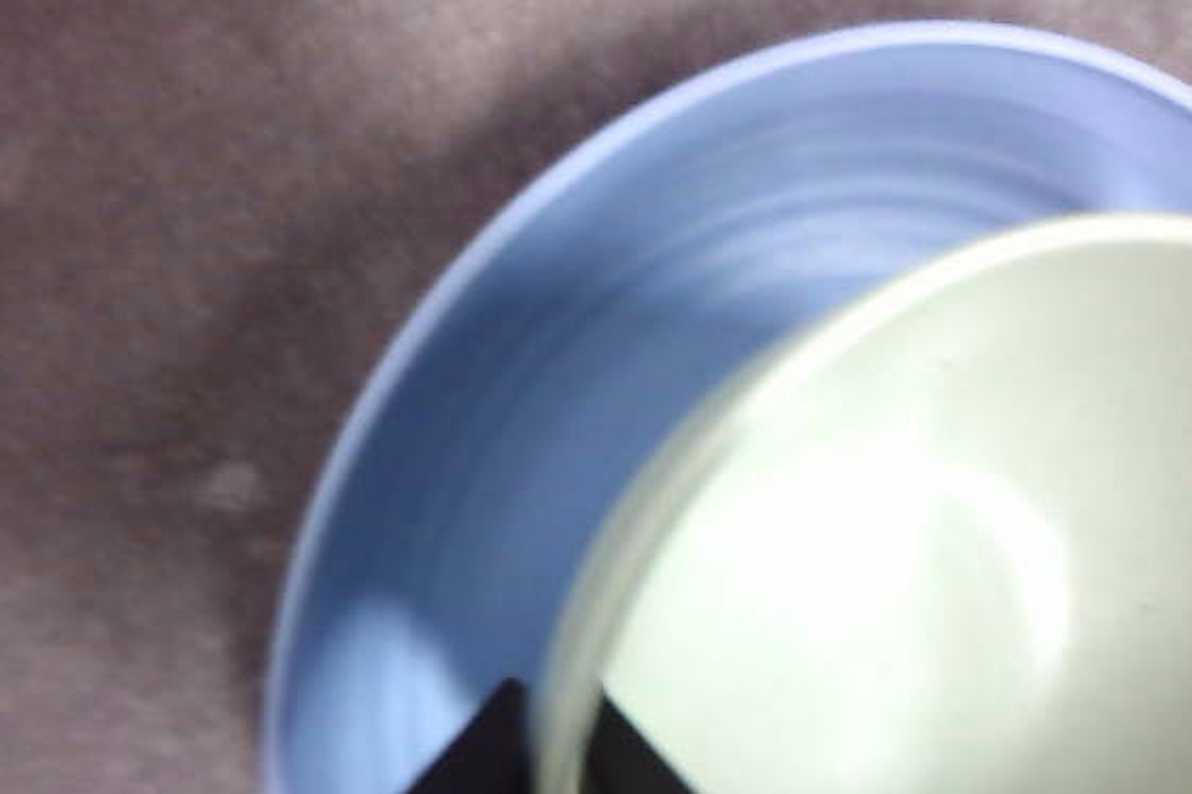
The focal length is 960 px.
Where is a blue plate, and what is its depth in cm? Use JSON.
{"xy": [797, 175], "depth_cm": 15.2}
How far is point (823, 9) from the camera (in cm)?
15.9
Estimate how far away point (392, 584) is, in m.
0.139
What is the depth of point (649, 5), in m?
0.153
